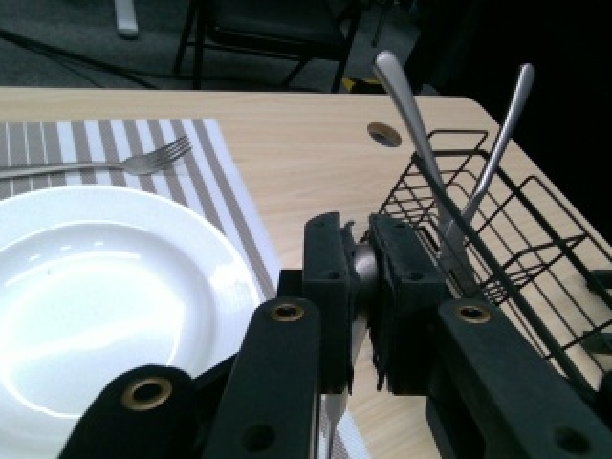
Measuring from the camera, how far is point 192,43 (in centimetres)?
151.6

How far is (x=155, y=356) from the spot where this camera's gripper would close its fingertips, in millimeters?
216

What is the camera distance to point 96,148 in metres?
0.384

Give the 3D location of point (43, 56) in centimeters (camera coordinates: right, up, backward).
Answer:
(-85.9, 56.7, -138.1)

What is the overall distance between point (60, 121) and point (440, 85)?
5.271 feet

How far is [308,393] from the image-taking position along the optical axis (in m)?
0.054

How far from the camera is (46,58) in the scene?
1.383m

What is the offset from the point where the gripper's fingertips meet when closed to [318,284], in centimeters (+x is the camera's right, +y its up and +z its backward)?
(-1.2, -0.3, 3.5)

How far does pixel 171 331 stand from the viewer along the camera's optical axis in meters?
0.292

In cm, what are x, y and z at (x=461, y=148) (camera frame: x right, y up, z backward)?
(22.2, 11.5, -58.0)

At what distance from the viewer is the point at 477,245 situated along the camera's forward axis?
258 millimetres

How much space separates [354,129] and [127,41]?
1.390 meters

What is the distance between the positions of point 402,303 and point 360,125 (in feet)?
1.587

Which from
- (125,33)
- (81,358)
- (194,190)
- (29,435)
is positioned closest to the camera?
(29,435)

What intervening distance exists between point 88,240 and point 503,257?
41.2 centimetres

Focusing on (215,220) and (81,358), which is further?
(215,220)

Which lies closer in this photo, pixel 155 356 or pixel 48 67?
pixel 155 356

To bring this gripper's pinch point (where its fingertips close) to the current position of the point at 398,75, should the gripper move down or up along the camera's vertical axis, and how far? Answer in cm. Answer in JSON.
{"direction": "up", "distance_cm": 10.8}

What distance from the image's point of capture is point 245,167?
0.424 m

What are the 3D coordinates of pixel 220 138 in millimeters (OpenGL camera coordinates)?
(-89, 95, -440)

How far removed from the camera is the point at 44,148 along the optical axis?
1.205ft

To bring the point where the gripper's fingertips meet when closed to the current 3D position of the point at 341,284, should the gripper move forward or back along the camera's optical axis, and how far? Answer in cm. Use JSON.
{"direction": "back", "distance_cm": 3.5}

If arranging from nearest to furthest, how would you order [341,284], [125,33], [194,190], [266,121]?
[341,284] < [194,190] < [266,121] < [125,33]

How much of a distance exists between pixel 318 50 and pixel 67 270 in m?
1.017

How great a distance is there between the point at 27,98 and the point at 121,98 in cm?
8.1

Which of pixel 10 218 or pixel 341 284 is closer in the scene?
pixel 341 284

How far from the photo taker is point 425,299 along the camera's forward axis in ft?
0.254
